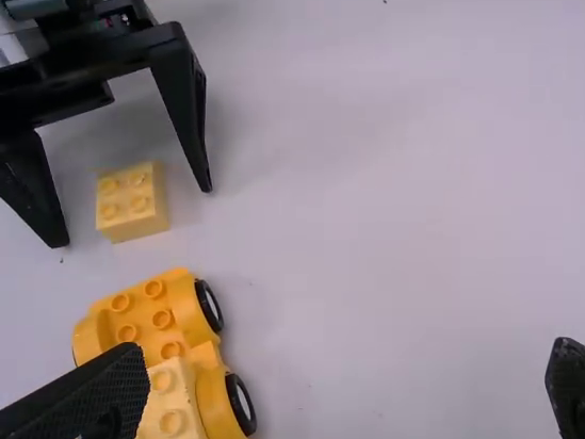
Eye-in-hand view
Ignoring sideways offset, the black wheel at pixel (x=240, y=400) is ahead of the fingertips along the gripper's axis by 5 centimeters.
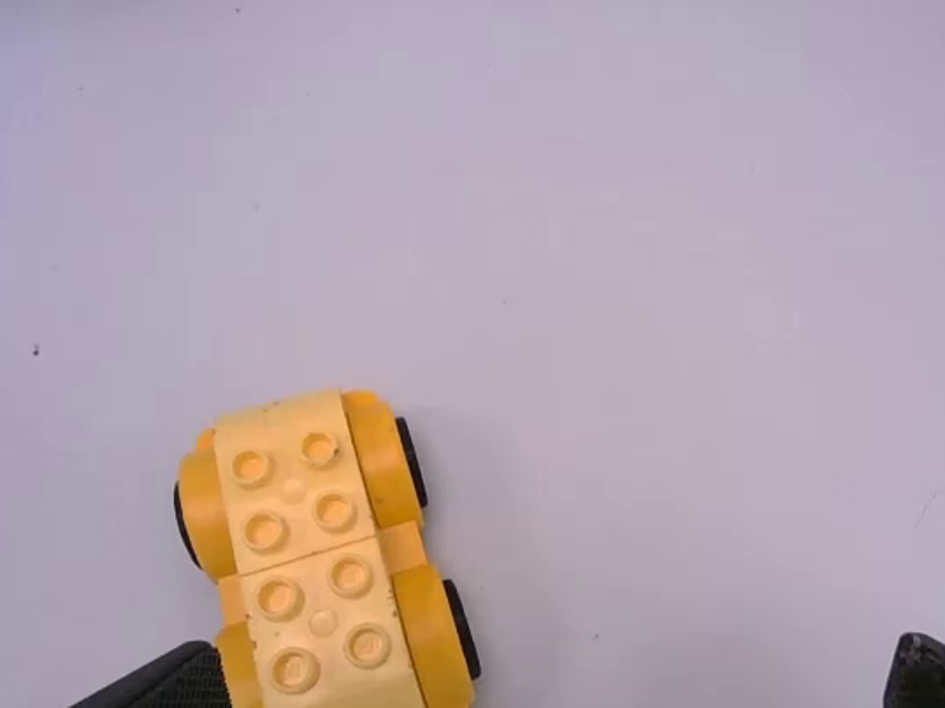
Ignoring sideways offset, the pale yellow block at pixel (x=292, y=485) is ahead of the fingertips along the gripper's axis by 7 centimeters.
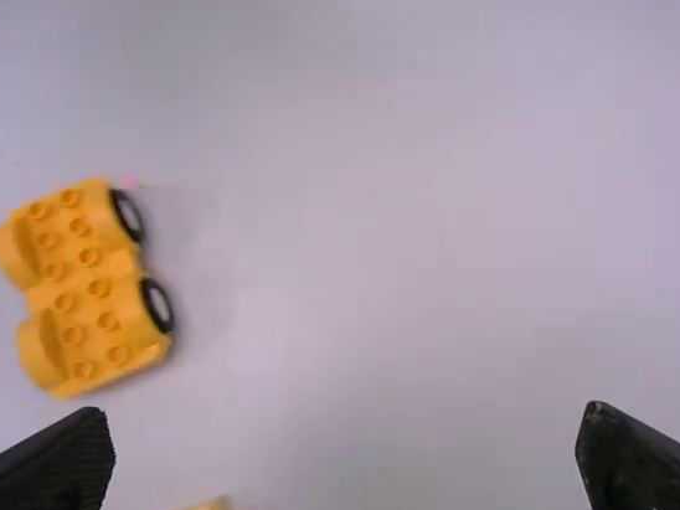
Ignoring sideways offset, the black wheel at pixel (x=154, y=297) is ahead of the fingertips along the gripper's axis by 12 centimeters.
